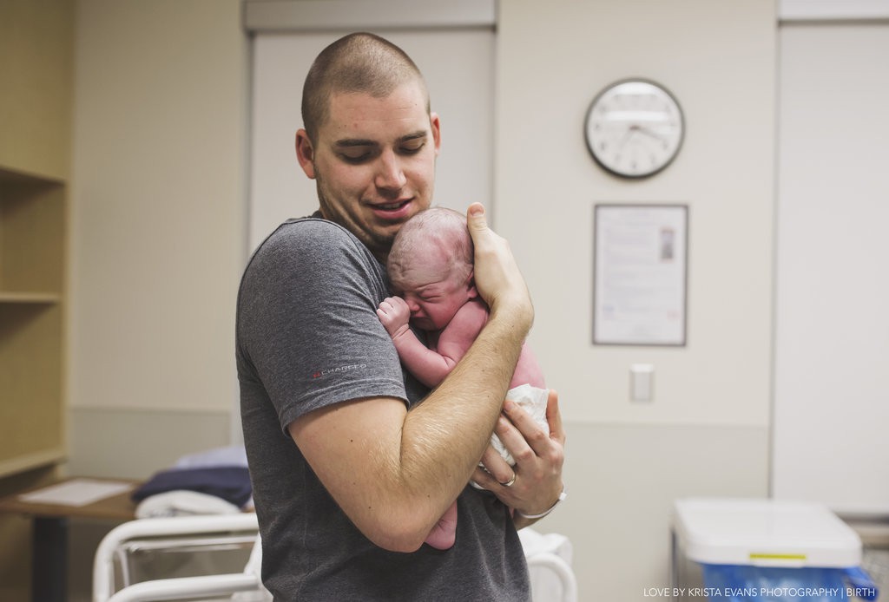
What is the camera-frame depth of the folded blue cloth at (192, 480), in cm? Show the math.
Edge pixels: (136, 489), (251, 495)
Actual span across the view ≈ 36.1 cm
Apparent span = sqrt((251 - 136)^2 + (495 - 489)^2) = 115 px
Focal length ≈ 760 px
Depth = focal length * actual span / apparent span = 760 * 36.1 / 115 = 238.6 cm
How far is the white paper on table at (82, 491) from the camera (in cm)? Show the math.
Edge pixels: (25, 502), (127, 482)
Actual span across the view ≈ 35.9 cm
Apparent span = sqrt((127 - 25)^2 + (502 - 482)^2) = 104 px
Depth = focal length * actual span / apparent span = 760 * 35.9 / 104 = 262.3 cm
